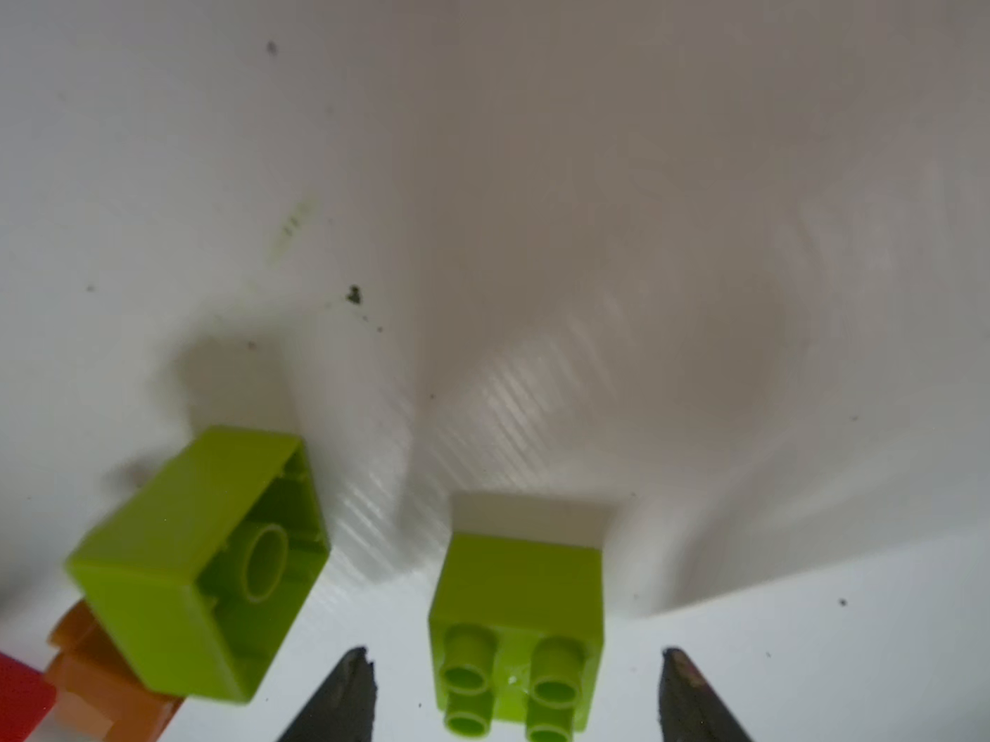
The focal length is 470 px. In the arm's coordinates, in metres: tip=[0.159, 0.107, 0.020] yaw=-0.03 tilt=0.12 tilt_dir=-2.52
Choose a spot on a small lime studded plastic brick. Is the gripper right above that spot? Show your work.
Small lime studded plastic brick: at (516, 627)
Going straight down, the gripper lands at: (515, 685)
Offset right in the picture ≈ 0.000 m
Offset up in the picture ≈ 0.018 m
Picture right, in the arm's axes = (cos(yaw), sin(yaw)) = (cos(-0.03), sin(-0.03)) = (1.000, -0.030)
Picture up, in the arm's axes = (-sin(yaw), cos(yaw)) = (0.030, 1.000)
Move = offset right × picture right + offset up × picture up = 0.000 × (1.000, -0.030) + 0.018 × (0.030, 1.000) = (0.001, 0.018) m
Target = tip + move = (0.159, 0.107) + (0.001, 0.018) = (0.160, 0.125) m
Distance to move = √(0.001² + 0.018²) = 0.018 m
Lined up (within 0.02 m)? 0.018 < 0.02, so yes
